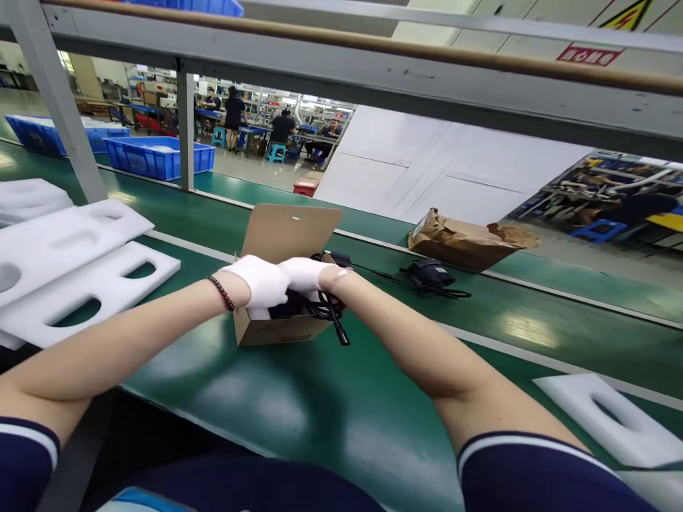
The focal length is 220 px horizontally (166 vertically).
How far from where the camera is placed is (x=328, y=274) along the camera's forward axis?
0.32 metres

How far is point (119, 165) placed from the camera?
77.6 centimetres

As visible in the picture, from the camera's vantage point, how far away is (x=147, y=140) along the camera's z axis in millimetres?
931

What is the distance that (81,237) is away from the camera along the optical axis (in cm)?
31.0

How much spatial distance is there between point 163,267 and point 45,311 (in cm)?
21.8

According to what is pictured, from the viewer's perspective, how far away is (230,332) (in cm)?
46.9

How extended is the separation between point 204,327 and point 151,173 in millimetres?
1036

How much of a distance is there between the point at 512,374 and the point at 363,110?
1.89 meters

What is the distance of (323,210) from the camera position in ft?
1.23

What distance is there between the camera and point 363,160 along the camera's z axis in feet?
5.80

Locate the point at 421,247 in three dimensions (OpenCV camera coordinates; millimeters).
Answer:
(285, -43, 1030)

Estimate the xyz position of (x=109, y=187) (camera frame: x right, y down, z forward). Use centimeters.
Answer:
(-115.0, -47.5, 79.4)

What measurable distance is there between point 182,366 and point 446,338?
1.619 ft

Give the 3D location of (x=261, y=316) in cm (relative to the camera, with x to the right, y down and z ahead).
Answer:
(-12.1, 12.6, 32.9)

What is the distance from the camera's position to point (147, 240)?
0.50 meters

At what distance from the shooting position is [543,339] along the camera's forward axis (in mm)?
867
